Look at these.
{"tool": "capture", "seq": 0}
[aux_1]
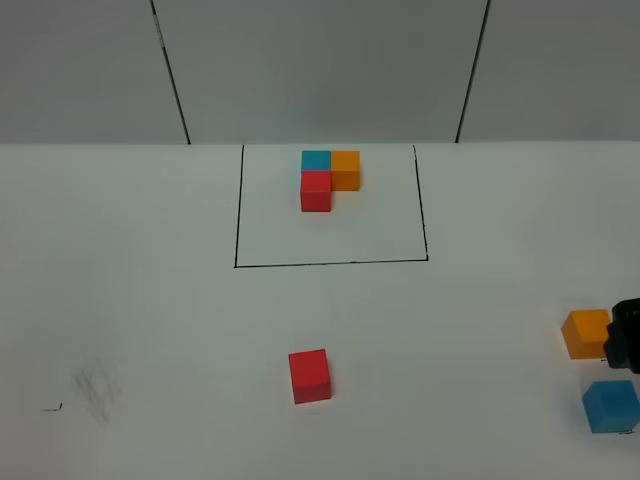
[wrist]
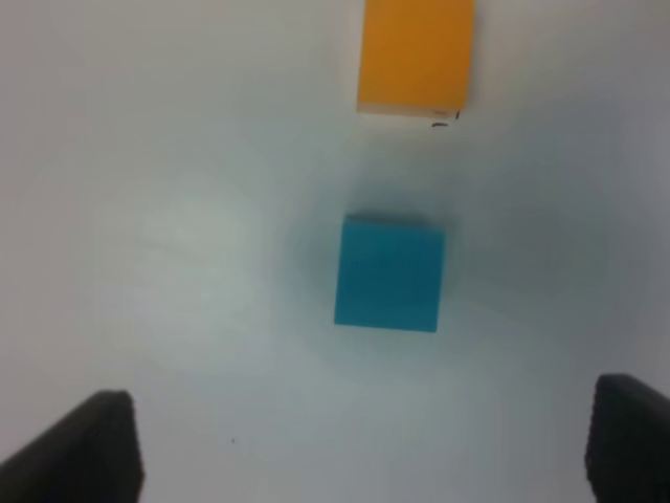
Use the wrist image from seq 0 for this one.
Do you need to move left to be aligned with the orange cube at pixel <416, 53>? no
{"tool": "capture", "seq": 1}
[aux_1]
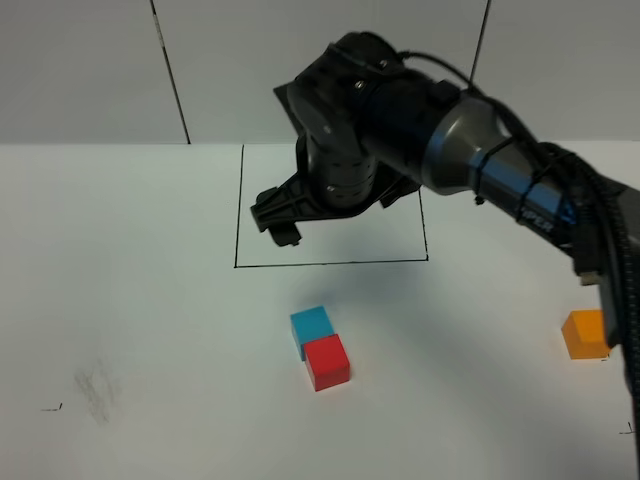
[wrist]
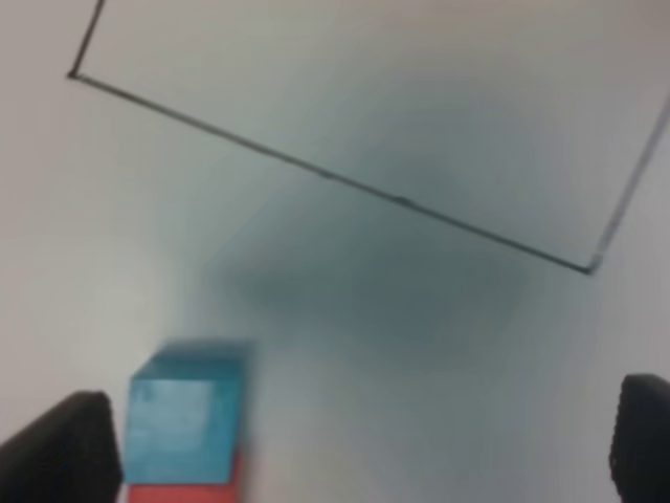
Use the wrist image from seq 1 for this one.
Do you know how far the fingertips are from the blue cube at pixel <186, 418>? 5.2 inches
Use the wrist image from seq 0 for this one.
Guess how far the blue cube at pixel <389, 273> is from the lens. 9.5 inches
